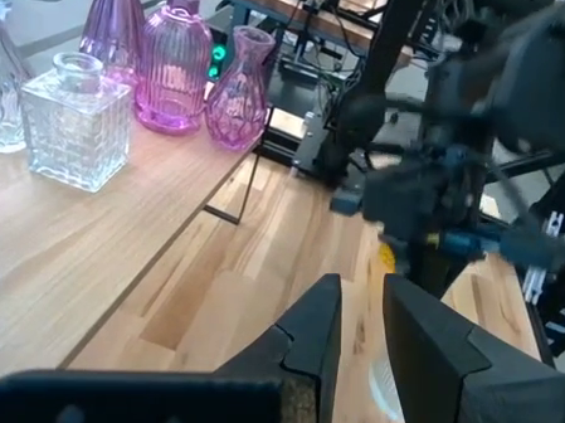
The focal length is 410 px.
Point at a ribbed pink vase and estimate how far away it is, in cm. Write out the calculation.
Location: (178, 42)
Edge pixels: (141, 56), (207, 66)
Span in the image = √((207 - 141)² + (66 - 56)²) = 67 px
Real span ≈ 5.6 cm
Distance from the camera = focal length · real span / span in the image = 410 · 5.6 / 67 = 34.3 cm
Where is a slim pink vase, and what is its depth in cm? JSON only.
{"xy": [116, 18], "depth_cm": 36.0}
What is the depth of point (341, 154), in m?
0.67
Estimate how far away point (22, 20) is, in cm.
239.0
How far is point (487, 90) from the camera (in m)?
0.24
